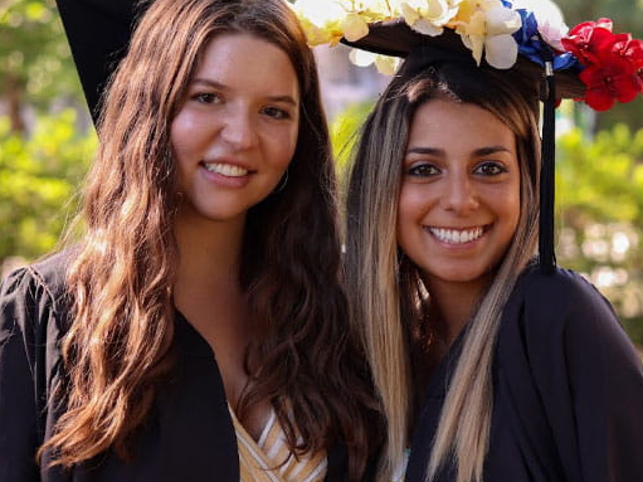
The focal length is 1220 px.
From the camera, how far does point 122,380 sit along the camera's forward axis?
8.62ft

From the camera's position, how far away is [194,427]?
2697mm

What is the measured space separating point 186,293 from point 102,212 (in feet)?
1.05

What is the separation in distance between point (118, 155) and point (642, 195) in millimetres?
8081

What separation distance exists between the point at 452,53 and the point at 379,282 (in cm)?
61

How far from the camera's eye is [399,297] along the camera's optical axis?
10.4 feet

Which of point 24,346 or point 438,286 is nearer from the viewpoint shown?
point 24,346

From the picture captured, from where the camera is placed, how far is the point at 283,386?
114 inches

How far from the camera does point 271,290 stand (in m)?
3.06

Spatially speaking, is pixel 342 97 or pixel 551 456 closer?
pixel 551 456

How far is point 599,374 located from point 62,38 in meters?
11.9

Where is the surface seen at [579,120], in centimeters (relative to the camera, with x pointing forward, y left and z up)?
(2261, -477, 223)

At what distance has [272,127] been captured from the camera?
9.36 feet

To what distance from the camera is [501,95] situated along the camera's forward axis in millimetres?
2942

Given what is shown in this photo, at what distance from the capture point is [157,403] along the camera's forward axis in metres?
2.70

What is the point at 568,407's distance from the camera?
2.62 meters

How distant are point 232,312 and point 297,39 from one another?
0.69 m

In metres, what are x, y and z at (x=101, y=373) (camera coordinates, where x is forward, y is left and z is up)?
(2.63, 0.47, -0.28)

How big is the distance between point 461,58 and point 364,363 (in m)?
0.80

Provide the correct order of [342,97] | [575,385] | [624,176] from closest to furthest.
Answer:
[575,385] → [624,176] → [342,97]

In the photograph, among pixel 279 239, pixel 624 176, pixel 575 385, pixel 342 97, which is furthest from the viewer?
pixel 342 97

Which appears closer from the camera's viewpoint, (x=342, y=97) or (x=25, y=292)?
(x=25, y=292)

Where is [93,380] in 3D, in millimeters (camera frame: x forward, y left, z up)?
(2633, 490, -300)
